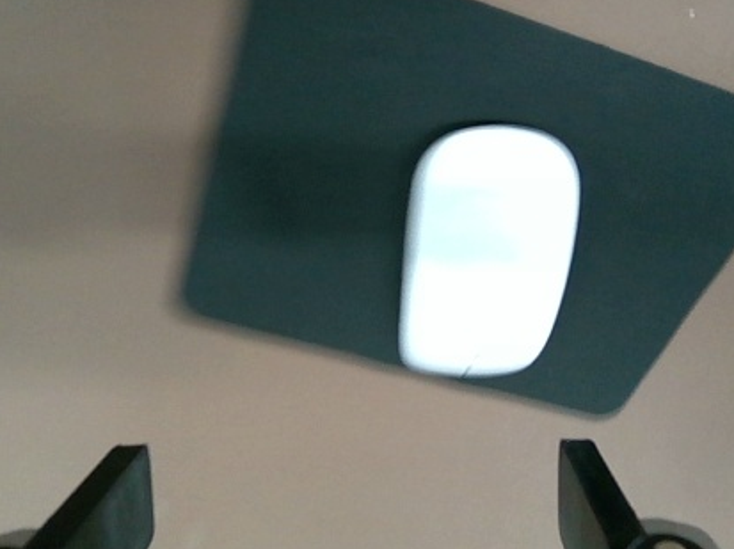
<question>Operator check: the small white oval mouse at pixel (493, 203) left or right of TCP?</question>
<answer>Pretty sure it's right.</answer>
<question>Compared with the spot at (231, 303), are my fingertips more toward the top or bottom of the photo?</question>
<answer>The fingertips are closer to the bottom edge than the spot at (231, 303).</answer>
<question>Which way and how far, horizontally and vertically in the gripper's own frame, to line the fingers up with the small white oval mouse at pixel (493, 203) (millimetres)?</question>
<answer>Move the gripper 44mm to the right and 50mm up.</answer>
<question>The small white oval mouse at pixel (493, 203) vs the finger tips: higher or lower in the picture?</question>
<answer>The small white oval mouse at pixel (493, 203) is higher in the picture.</answer>
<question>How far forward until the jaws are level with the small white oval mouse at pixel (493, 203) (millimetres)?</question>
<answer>99mm along the approach axis.</answer>
